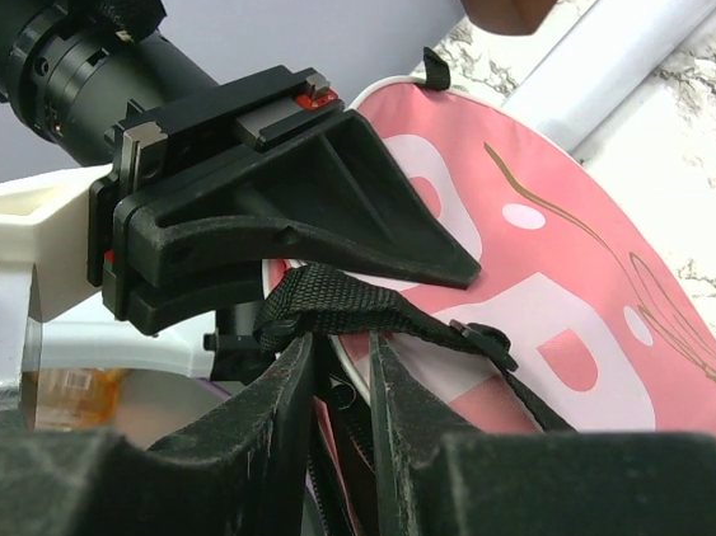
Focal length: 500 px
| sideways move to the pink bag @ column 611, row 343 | 10.4 centimeters to the right |
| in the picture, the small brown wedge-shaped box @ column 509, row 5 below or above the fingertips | above |
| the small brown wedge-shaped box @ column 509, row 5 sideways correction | 14.3 centimeters to the right |
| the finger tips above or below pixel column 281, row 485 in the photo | above |
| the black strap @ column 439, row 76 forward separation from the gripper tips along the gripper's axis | 15.1 centimeters |
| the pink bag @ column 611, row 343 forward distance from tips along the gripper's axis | 2.5 centimeters |
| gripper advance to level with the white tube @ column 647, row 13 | 28.2 centimeters |
